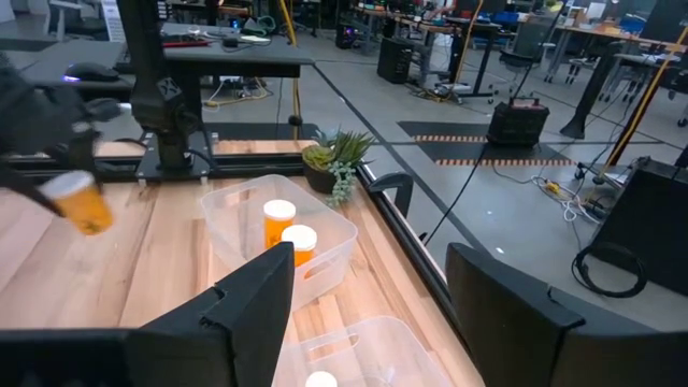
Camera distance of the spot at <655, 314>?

The spot at <655, 314> lies at roughly 165.5 centimeters from the camera.

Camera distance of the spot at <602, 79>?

The spot at <602, 79> lies at roughly 347.7 centimeters from the camera.

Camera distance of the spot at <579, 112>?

The spot at <579, 112> lies at roughly 364.9 centimeters from the camera.

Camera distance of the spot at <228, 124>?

The spot at <228, 124> lies at roughly 306.0 centimeters from the camera.

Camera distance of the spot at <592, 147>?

The spot at <592, 147> lies at roughly 357.5 centimeters from the camera.

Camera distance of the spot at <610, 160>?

The spot at <610, 160> lies at roughly 259.2 centimeters from the camera.

